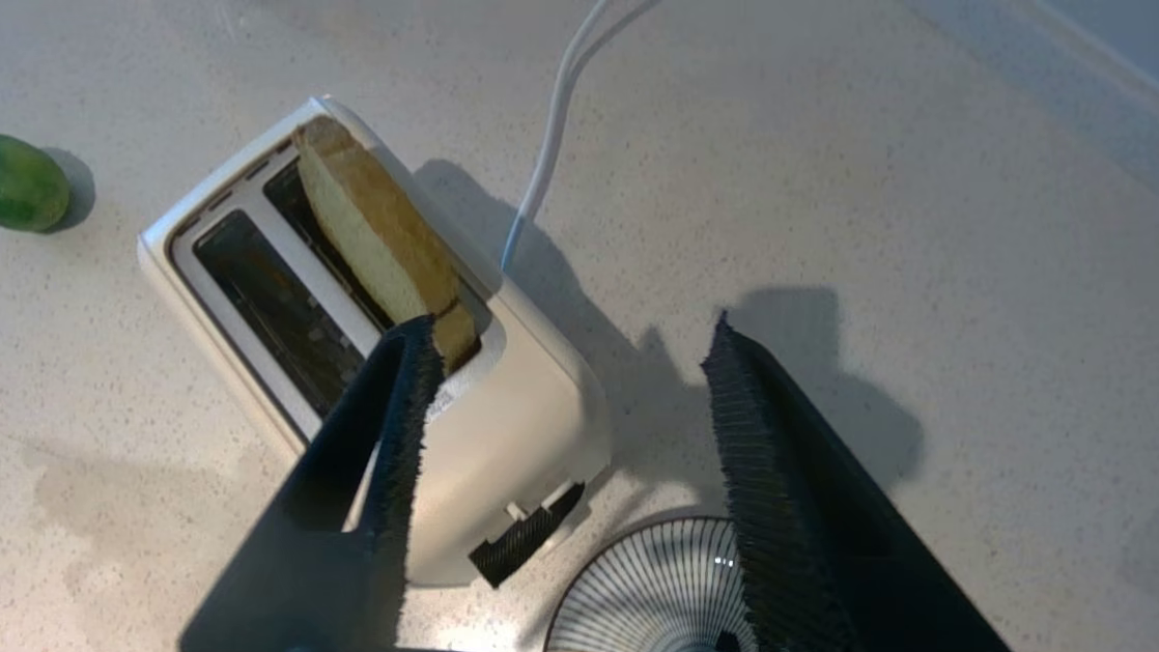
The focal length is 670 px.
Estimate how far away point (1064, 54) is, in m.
0.411
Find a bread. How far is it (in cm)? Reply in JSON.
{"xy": [393, 250], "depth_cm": 22.3}
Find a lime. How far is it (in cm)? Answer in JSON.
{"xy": [5, 177], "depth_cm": 45.2}
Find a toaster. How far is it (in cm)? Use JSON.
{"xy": [282, 317], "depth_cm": 29.7}
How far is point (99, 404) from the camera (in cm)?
46.8
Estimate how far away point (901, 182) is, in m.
0.443
